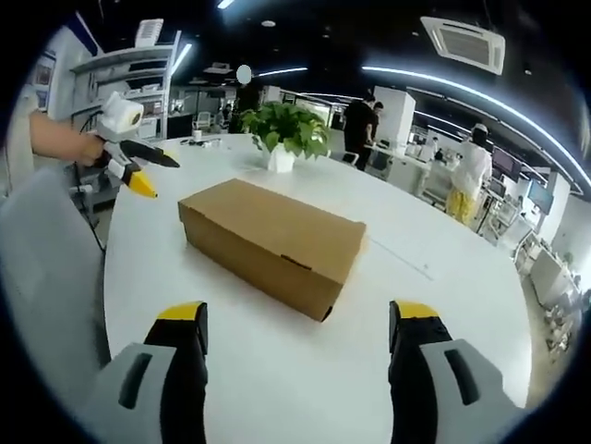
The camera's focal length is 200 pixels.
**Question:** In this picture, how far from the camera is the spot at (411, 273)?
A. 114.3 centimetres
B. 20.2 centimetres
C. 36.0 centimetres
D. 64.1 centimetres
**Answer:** C

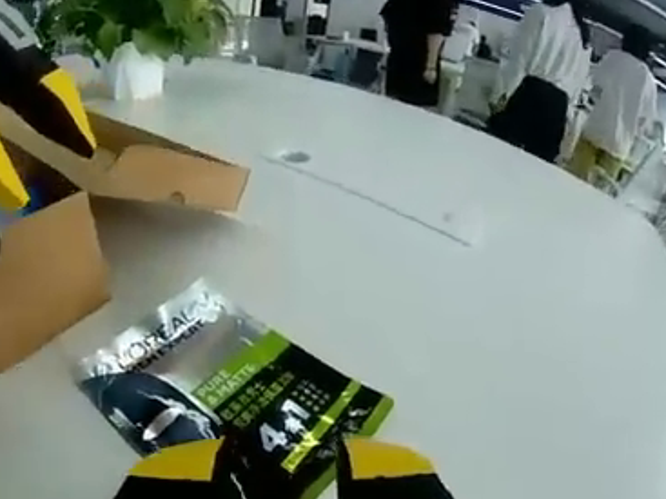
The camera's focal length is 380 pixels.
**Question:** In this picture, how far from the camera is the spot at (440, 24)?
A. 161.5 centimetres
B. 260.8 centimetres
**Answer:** A

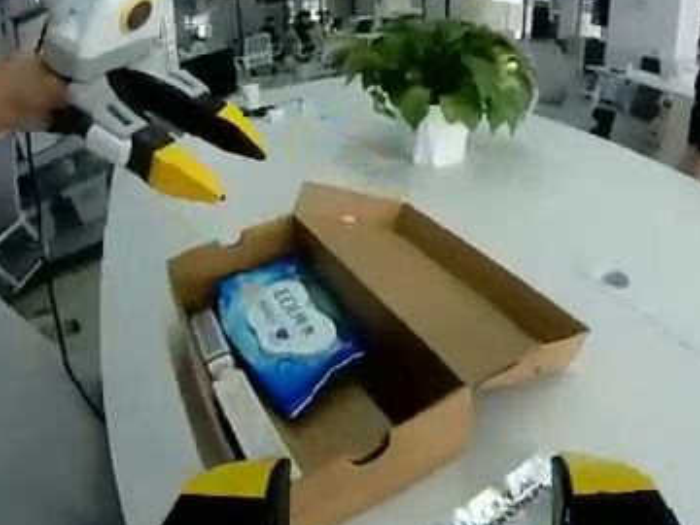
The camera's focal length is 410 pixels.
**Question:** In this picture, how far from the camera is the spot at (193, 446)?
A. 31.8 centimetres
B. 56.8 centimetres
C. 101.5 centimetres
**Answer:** A

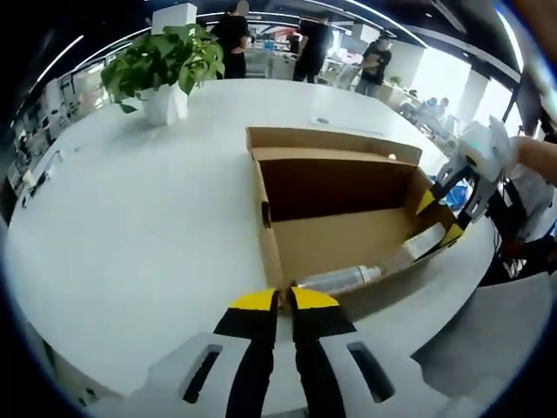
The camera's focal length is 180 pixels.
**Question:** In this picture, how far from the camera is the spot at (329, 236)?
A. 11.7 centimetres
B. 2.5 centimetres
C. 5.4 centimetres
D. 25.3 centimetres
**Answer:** D

